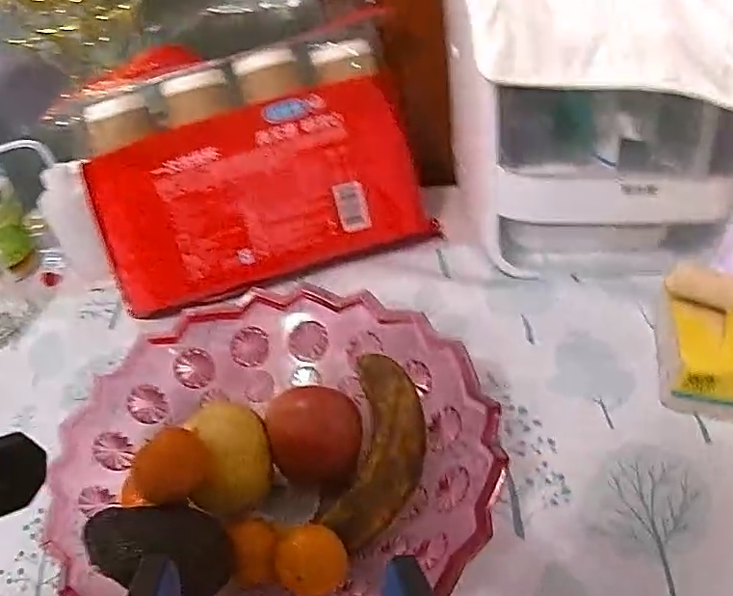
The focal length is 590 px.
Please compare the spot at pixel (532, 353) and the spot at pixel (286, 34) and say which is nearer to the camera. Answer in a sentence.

Looking at the spot at pixel (532, 353) and the spot at pixel (286, 34), what sits nearer the lens is the spot at pixel (532, 353).

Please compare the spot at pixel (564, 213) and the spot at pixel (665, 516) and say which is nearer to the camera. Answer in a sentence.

Looking at the spot at pixel (564, 213) and the spot at pixel (665, 516), what sits nearer the lens is the spot at pixel (665, 516).

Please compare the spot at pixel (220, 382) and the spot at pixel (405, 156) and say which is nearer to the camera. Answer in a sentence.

Looking at the spot at pixel (220, 382) and the spot at pixel (405, 156), what sits nearer the lens is the spot at pixel (220, 382).

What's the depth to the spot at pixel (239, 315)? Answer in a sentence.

Relative to the camera, the spot at pixel (239, 315) sits at a depth of 41.7 cm.

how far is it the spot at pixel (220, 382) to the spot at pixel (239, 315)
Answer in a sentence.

The distance from the spot at pixel (220, 382) to the spot at pixel (239, 315) is 5.0 cm.

